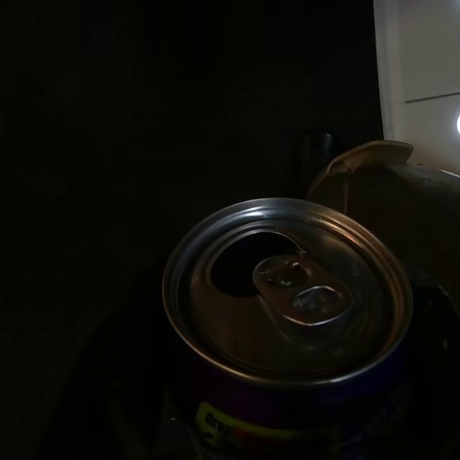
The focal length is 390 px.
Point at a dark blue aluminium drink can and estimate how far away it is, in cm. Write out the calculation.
Location: (287, 299)
Edges: (174, 328), (407, 328)
Apparent size = 407 - 174 = 233 px
Actual size ≈ 4.2 cm
Distance = focal length × actual size / apparent size = 390 × 4.2 / 233 = 7.0 cm
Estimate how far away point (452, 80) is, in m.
0.52
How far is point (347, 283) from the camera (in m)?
0.08
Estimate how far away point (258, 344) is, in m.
0.07
